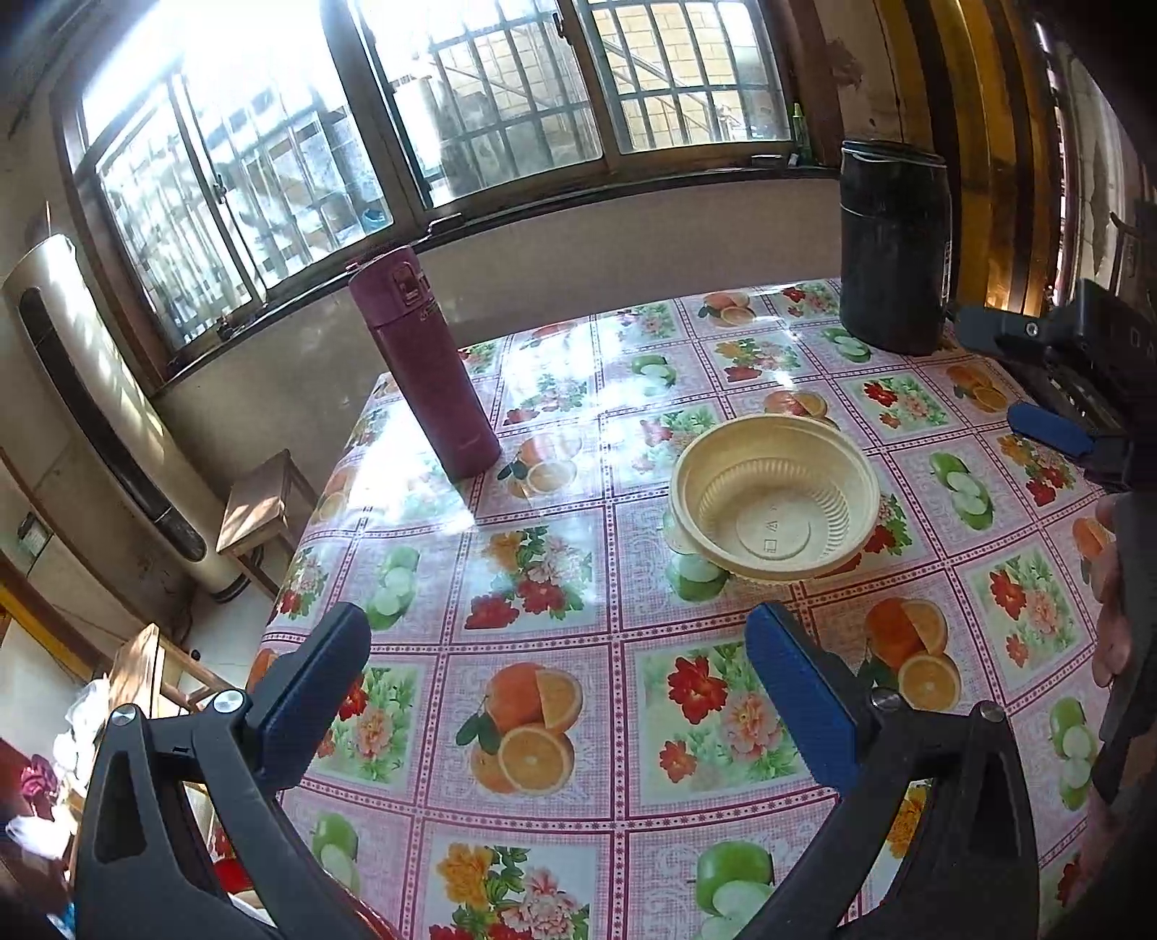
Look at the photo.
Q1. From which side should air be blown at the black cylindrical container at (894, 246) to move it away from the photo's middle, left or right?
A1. Left

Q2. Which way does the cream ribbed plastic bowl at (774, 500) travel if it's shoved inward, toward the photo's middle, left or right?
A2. Left

